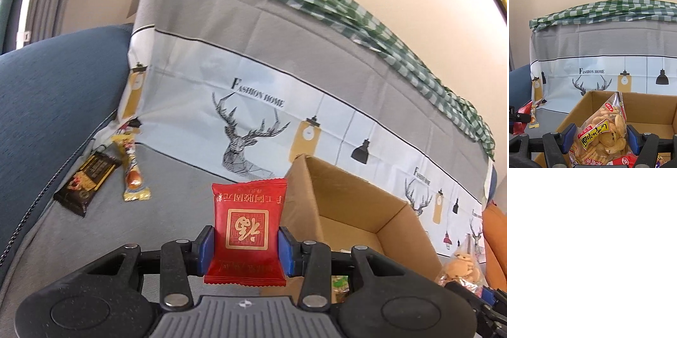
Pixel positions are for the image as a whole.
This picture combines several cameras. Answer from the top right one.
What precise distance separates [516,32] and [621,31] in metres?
0.827

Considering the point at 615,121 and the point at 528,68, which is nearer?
the point at 615,121

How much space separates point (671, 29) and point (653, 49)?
0.449 feet

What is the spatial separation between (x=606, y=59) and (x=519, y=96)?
0.419 m

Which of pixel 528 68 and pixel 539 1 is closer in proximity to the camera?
pixel 528 68

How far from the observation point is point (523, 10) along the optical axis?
0.874 metres

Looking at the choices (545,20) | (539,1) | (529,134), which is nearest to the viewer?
(529,134)

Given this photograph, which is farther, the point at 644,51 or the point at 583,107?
the point at 644,51

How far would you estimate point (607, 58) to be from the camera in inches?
24.79

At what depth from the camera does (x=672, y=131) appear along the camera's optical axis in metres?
0.351

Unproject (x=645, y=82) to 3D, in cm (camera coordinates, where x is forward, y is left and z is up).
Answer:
(57.6, -22.3, 1.0)

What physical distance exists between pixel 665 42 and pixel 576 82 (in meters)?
0.449

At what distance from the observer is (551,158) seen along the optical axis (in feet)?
0.206

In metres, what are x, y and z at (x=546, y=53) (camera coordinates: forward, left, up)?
(0.706, 0.246, 0.165)

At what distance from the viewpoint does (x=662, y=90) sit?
0.543 metres

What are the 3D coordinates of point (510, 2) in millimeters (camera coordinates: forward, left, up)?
(876, 695, 687)

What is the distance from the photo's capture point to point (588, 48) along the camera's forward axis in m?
0.654

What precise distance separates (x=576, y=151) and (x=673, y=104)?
0.347 meters

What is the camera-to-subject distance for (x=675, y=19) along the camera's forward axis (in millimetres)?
516

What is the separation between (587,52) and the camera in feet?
2.153

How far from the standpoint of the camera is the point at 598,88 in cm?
63.2

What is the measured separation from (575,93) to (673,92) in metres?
0.437

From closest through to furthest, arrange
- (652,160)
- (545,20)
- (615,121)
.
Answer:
(652,160) → (615,121) → (545,20)
